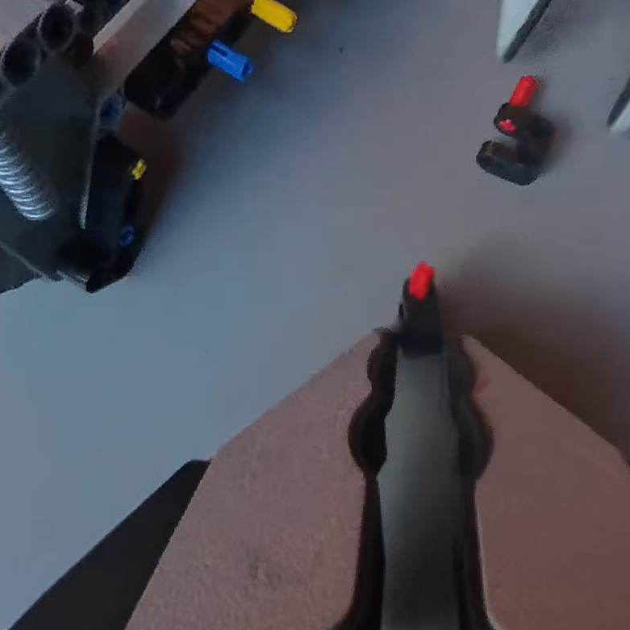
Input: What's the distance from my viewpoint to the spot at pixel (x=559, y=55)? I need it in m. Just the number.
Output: 0.179
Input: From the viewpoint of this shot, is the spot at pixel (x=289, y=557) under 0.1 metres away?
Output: yes
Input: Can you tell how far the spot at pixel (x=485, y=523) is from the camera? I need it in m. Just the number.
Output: 0.079
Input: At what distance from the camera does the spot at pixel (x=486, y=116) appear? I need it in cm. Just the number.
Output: 17.4
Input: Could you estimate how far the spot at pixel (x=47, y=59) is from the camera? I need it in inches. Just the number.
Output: 4.4
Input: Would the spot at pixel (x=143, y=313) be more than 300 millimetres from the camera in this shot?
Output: no
